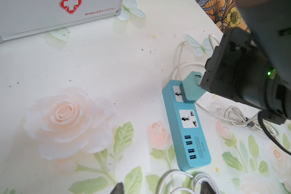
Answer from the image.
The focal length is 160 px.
(1) Give the lateral move that would center the gripper on the teal plug adapter at (x=191, y=87).
Solution: right by 5 cm
(2) Check: the blue power strip at (x=172, y=116) lies to the left of the end effector?
Solution: no
(3) After a 50 cm push forward along its pointing axis, is the end effector still shy of the blue power strip at (x=172, y=116)?
Solution: no
(4) Approach-axis distance from fingertips to the teal plug adapter at (x=191, y=87), please.
Solution: 21 cm
